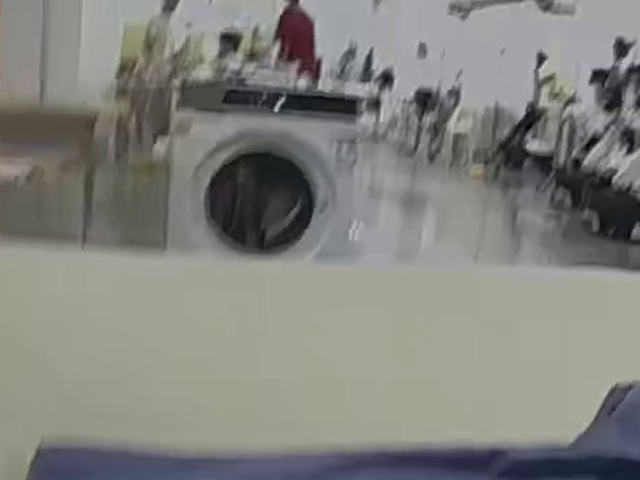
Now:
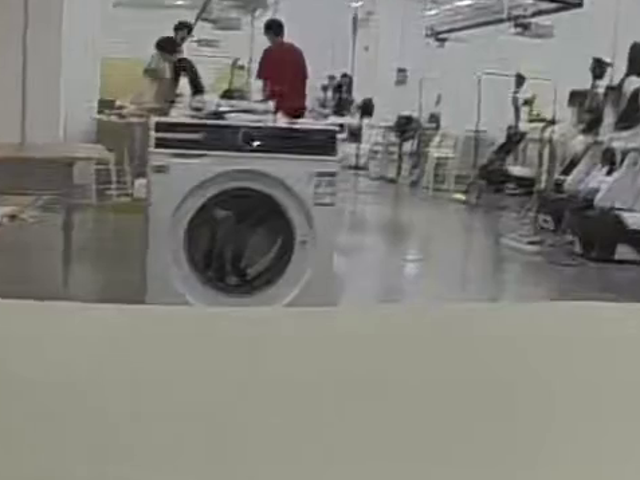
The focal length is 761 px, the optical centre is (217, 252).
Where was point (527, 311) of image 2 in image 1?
[545, 275]
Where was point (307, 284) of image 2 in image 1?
[325, 248]
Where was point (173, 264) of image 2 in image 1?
[194, 223]
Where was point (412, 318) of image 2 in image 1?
[431, 280]
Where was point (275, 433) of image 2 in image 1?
[296, 381]
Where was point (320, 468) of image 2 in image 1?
[341, 415]
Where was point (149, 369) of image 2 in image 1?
[171, 318]
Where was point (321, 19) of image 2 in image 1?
out of view
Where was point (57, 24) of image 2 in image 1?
out of view
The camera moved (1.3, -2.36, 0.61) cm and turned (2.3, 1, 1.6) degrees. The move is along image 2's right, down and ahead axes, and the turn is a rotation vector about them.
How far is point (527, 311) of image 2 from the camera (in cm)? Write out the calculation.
Match in image 1: (545, 275)
Lens distortion: too large to triangulate
Depth by eye ≈ 127.6 cm
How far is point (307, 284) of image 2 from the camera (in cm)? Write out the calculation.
Match in image 1: (325, 248)
Lens distortion: small
With the camera's turn undone = (325, 248) rotated by (-2.3, -1, -1.6) degrees = (312, 276)
Disparity in y = 276 − 284 = -8 px, too small to triangulate
Depth by eye ≈ 243.7 cm
